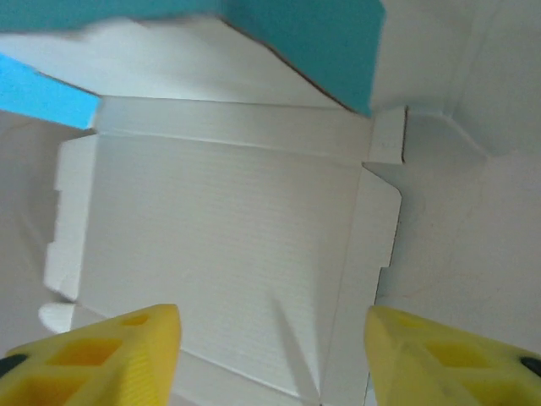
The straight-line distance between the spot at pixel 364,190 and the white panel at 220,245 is nine centimetres.
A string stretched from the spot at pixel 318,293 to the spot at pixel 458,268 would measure seven centimetres.
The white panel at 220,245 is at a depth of twenty centimetres.
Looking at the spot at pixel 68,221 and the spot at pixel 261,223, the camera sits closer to the spot at pixel 261,223.
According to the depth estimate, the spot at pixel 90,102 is twenty-three centimetres from the camera.
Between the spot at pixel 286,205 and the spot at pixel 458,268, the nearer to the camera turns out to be the spot at pixel 458,268.
